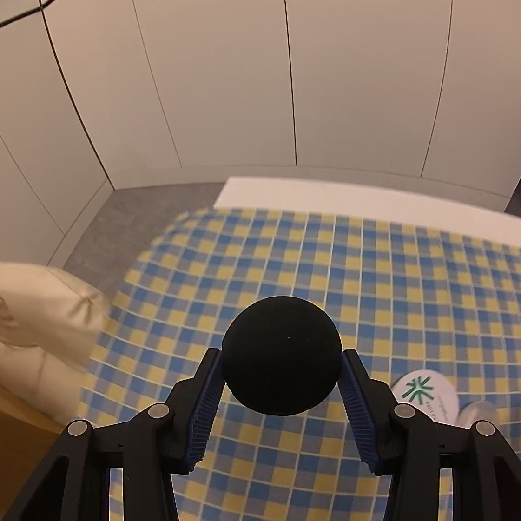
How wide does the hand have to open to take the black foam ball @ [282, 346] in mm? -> 49 mm
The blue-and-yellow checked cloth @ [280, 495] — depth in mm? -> 160 mm
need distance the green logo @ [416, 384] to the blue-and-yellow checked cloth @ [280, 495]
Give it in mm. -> 125 mm
